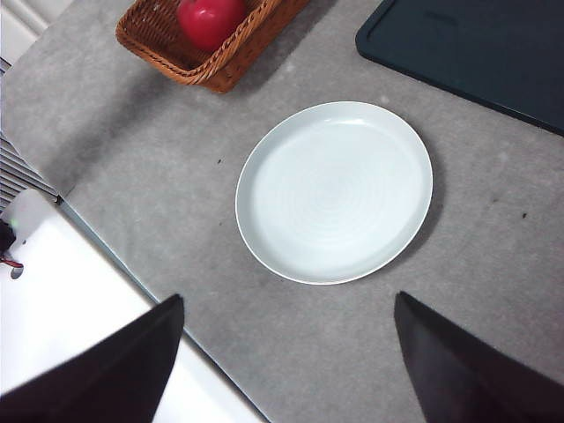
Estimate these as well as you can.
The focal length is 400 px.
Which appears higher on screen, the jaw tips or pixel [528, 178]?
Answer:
pixel [528, 178]
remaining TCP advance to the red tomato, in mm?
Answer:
about 399mm
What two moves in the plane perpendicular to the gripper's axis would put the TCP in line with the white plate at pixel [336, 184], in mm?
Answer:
45mm right and 43mm down
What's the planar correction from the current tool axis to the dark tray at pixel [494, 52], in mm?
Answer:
194mm right and 75mm up
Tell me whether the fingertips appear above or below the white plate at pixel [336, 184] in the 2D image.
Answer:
below
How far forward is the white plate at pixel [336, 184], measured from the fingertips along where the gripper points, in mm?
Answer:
about 261mm
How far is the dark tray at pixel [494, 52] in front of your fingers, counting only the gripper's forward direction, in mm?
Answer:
about 302mm
